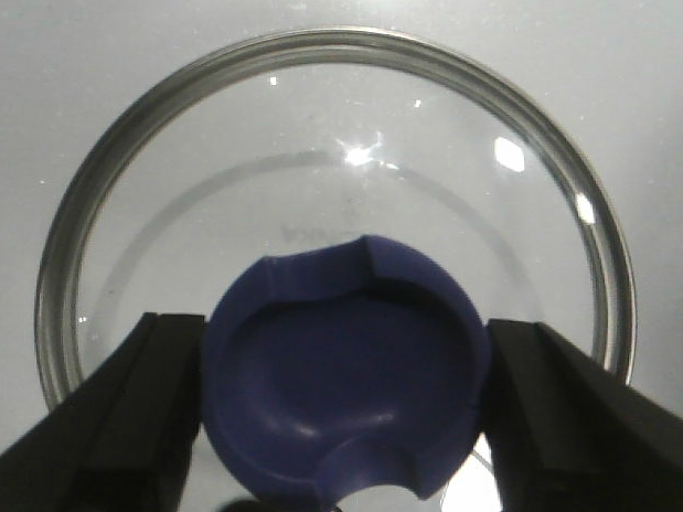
Please tell me the depth of the point at column 588, row 91 as seen from the camera. Report lengths in mm.

about 204 millimeters

Say the depth of the point at column 65, row 328. Report lengths in mm.

about 140 millimeters

Which object has the greater depth, the point at column 596, row 29 or the point at column 407, row 387?

the point at column 596, row 29

